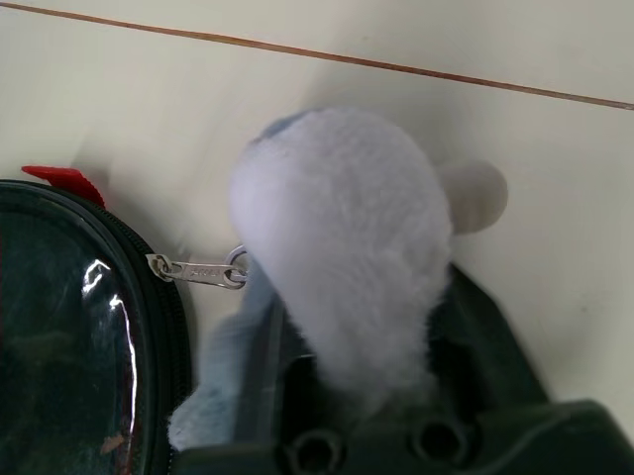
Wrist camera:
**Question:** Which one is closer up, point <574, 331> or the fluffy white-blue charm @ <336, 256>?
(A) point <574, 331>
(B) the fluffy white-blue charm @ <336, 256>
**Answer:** (B) the fluffy white-blue charm @ <336, 256>

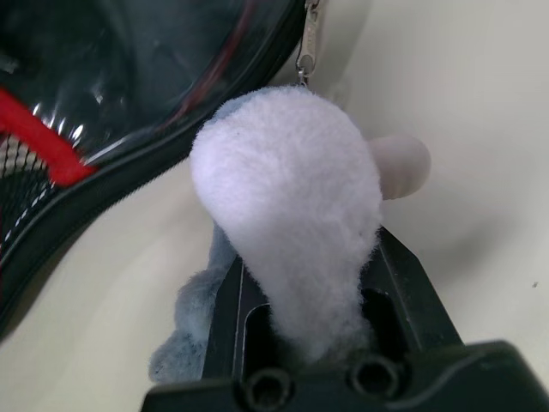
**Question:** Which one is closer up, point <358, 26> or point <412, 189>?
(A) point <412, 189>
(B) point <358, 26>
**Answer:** (A) point <412, 189>

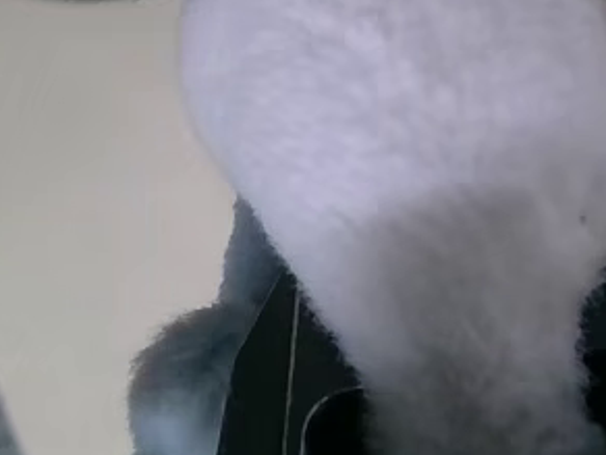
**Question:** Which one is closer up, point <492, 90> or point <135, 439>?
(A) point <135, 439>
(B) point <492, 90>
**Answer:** (B) point <492, 90>

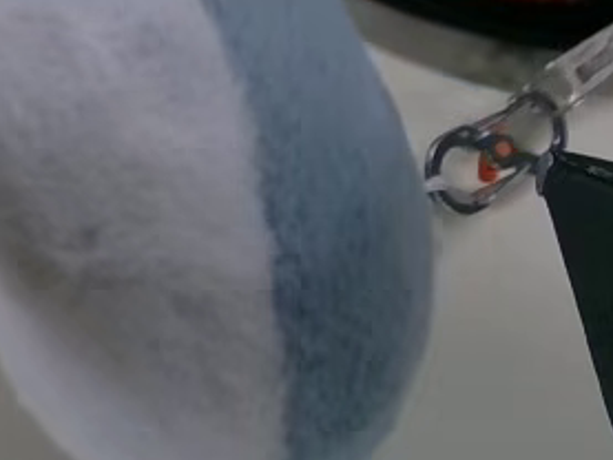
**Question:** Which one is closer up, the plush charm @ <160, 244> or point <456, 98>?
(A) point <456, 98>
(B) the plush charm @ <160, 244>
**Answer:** (B) the plush charm @ <160, 244>

